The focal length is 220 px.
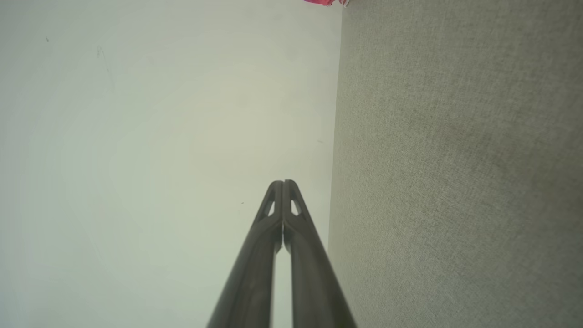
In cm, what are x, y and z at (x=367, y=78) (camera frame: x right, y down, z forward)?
(9.5, -13.0, 27.9)

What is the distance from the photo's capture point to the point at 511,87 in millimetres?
113

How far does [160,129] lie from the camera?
484 millimetres

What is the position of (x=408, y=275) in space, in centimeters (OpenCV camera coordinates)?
(10.9, 8.8, 20.6)

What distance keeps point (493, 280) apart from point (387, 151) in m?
0.140

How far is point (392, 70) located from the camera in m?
0.218

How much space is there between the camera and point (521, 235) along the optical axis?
0.113m

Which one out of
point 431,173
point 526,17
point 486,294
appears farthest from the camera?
point 431,173

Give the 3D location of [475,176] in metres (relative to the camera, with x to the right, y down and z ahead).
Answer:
(0.115, -0.003, 0.136)

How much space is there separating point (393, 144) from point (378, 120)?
0.043 metres

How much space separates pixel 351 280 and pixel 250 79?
0.442m

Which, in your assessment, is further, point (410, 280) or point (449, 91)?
point (410, 280)

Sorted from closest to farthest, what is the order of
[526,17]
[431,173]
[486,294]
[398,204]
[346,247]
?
[526,17] → [486,294] → [431,173] → [398,204] → [346,247]

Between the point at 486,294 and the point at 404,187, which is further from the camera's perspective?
the point at 404,187

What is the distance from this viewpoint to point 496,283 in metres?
0.128

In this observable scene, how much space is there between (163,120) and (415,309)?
544mm

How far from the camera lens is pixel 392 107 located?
221 mm

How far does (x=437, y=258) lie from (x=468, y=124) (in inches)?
4.00

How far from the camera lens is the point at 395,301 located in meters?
0.231

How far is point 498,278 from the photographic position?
127mm

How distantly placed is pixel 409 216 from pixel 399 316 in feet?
0.360

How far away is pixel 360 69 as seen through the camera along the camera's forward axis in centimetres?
30.0
